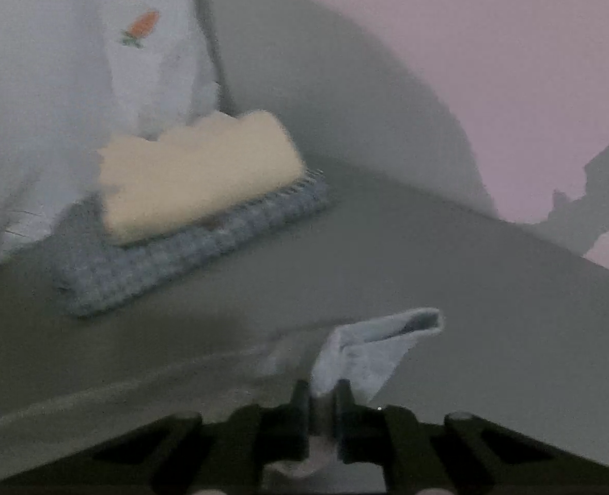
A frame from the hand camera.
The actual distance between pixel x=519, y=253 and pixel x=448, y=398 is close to 14.7cm.
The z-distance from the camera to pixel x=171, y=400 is 20.2cm.
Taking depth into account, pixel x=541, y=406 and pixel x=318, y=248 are 19.9cm apart.
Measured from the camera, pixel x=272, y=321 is 24.3cm away.
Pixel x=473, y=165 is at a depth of 29.6cm.
